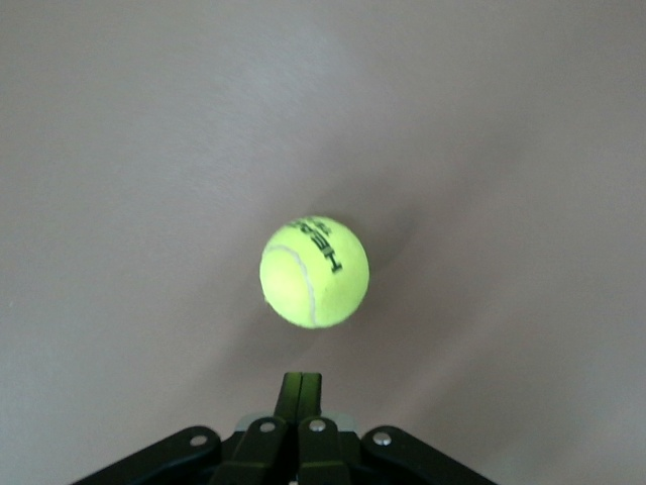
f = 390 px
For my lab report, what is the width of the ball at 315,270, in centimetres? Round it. around 6 centimetres
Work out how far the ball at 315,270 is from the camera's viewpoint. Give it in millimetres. around 211 millimetres
